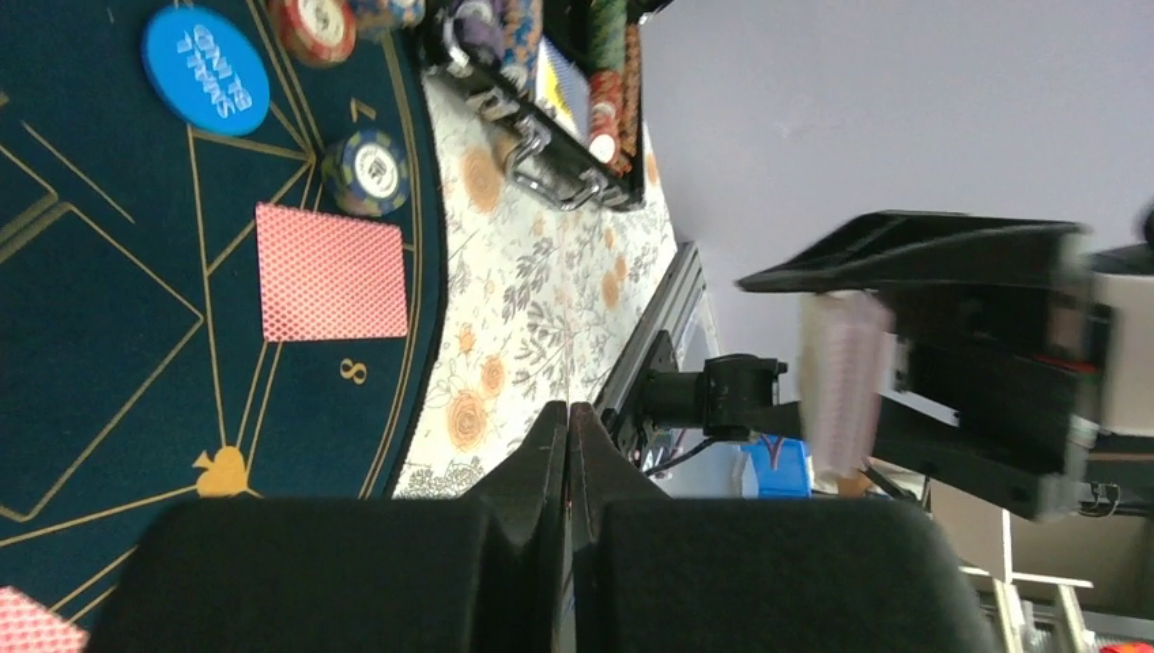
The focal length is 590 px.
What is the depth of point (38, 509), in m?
0.190
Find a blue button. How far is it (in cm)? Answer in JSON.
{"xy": [202, 60], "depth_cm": 24.1}
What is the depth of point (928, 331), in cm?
26.8
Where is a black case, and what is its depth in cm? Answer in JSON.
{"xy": [587, 182], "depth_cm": 51.0}
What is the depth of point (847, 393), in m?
0.224
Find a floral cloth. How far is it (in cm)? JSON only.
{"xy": [554, 272], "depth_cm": 50.8}
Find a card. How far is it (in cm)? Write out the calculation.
Location: (330, 255)
Endpoints: (329, 215), (334, 339)
Size in pixels = √((334 - 329)² + (339 - 215)²) = 124 px
Actual size ≈ 6.3 cm
Depth = focal length · actual size / size in pixels = 590 · 6.3 / 124 = 30.0 cm
